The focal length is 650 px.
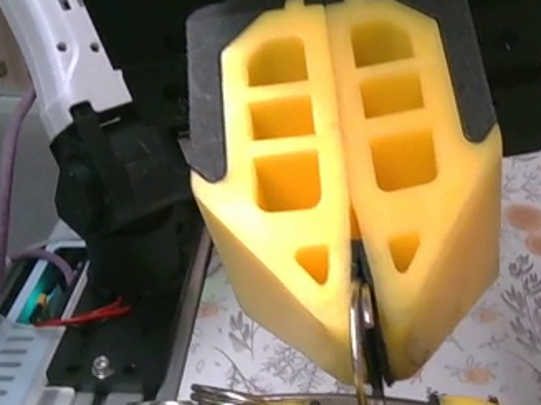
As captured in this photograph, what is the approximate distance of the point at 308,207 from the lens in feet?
0.37

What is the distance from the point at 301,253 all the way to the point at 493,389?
359 mm

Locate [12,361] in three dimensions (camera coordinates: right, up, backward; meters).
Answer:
(-0.165, -0.102, -0.449)

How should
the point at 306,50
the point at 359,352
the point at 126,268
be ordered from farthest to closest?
the point at 126,268, the point at 306,50, the point at 359,352

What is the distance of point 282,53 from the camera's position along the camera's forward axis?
11.8cm

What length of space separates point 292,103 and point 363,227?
0.03 meters

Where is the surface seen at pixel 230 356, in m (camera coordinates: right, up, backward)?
(-0.025, -0.103, -0.444)

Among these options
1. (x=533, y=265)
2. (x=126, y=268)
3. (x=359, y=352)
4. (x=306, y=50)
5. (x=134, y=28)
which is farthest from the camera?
(x=533, y=265)

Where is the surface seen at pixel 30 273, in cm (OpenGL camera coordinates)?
(-17.9, -5.3, -52.2)

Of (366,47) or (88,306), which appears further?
(88,306)

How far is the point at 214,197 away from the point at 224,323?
0.37 m

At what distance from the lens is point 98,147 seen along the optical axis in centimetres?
39.2

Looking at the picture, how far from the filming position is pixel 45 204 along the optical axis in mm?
594

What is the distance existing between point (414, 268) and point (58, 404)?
37.6 cm

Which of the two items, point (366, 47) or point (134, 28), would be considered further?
point (134, 28)

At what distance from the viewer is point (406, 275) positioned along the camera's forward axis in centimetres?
9.3

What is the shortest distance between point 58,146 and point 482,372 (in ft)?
1.00

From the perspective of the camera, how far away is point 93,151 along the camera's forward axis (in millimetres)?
391

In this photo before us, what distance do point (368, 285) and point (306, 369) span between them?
35.1cm

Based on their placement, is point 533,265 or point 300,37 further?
point 533,265

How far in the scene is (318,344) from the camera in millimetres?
100

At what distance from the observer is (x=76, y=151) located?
1.309ft

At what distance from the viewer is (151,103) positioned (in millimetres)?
161
